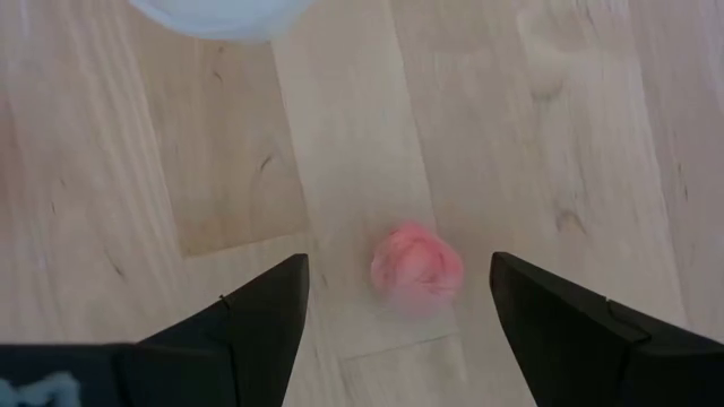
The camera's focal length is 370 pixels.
What's the distance between pixel (100, 293) and pixel (214, 107)?
(1) 258 mm
(2) 79 mm
(3) 143 mm
=> (2)
Need depth of pixel (595, 201) from the camera.
(1) 145 mm
(2) 51 mm
(3) 86 mm
=> (1)
What's the range from the camera to pixel (100, 293)?
(1) 215 mm
(2) 353 mm
(3) 131 mm
=> (3)
Tell me the distance between pixel (339, 86) and pixel (180, 45).
(1) 118 mm
(2) 60 mm
=> (2)
how far is it pixel (401, 358) to pixel (549, 76)
(1) 125 mm
(2) 257 mm
(3) 179 mm
=> (1)
Please tell me the depth of pixel (549, 76) as seen from the camera.
(1) 545 mm
(2) 143 mm
(3) 349 mm
(4) 223 mm
=> (2)
Please verify whether the lens is less than 70 mm from pixel (180, 45).
(1) Yes
(2) No
=> (2)
